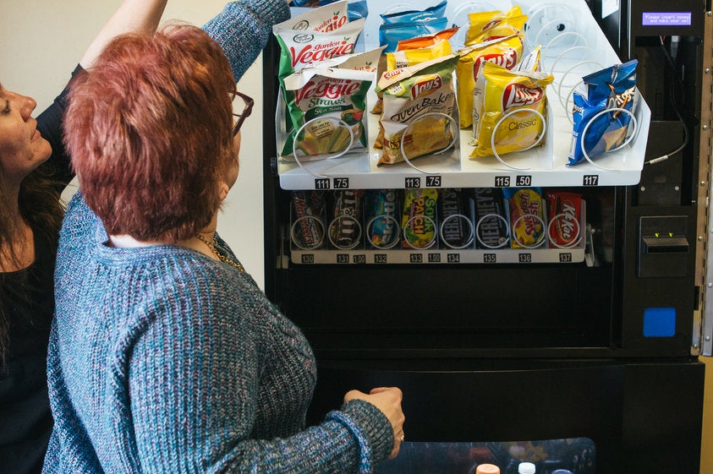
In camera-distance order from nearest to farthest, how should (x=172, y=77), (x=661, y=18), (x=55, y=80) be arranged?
1. (x=172, y=77)
2. (x=661, y=18)
3. (x=55, y=80)

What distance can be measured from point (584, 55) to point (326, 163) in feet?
2.13

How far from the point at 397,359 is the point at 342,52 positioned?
0.63 metres

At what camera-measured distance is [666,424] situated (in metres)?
1.63

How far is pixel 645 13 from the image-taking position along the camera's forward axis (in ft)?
5.03

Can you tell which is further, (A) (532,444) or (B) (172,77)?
(A) (532,444)

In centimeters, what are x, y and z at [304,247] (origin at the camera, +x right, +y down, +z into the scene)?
(-12, 2, 170)

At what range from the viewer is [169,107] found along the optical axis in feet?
2.90

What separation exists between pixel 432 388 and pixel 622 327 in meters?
0.41

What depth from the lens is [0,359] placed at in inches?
47.7

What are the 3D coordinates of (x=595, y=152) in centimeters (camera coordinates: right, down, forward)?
(47, -17, 155)

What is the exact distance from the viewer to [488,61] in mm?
1563

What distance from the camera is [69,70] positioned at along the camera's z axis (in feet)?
7.50

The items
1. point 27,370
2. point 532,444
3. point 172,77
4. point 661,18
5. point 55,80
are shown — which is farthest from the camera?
point 55,80

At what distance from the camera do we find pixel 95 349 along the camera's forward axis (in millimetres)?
912

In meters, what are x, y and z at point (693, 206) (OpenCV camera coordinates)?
(0.67, -0.06, 1.58)

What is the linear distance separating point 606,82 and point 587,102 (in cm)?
5

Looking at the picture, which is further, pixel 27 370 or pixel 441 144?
pixel 441 144

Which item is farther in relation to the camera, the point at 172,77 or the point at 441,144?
the point at 441,144

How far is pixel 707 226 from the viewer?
1.59 m

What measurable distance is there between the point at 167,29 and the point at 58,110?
0.56m

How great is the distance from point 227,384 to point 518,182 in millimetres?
806

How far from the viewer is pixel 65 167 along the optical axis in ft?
5.05
